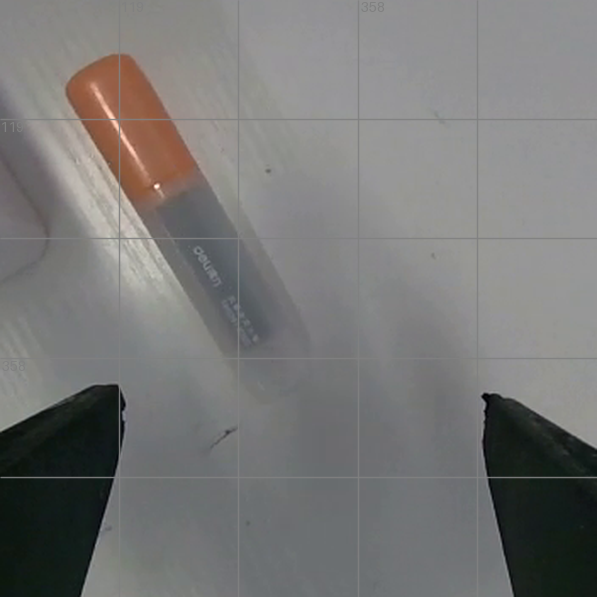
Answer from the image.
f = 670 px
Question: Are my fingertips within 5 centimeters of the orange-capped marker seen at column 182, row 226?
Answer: no

